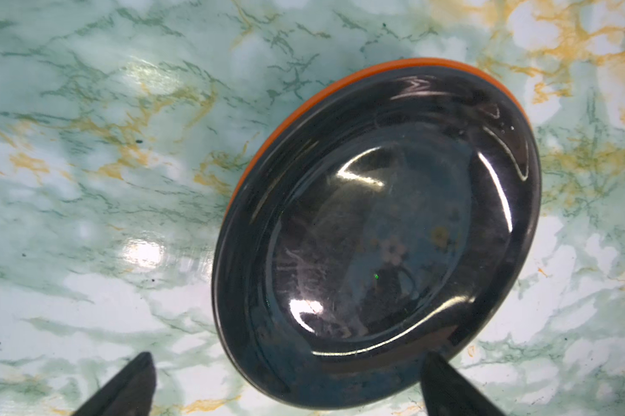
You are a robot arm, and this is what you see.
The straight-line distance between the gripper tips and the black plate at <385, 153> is 3.4 inches.
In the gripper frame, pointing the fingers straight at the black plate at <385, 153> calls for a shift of 1.7 inches to the right and 2.1 inches up.
